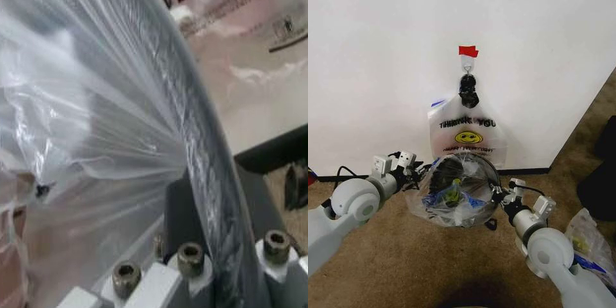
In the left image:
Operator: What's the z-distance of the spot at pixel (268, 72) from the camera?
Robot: Roughly 31.5 centimetres.
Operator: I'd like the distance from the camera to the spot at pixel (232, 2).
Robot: Roughly 28.4 centimetres.
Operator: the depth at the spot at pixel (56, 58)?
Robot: Roughly 15.0 centimetres.
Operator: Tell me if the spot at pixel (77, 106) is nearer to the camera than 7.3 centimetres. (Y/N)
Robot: N.
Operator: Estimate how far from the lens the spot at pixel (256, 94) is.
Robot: Roughly 42.5 centimetres.
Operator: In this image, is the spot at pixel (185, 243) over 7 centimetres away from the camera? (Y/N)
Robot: Y.
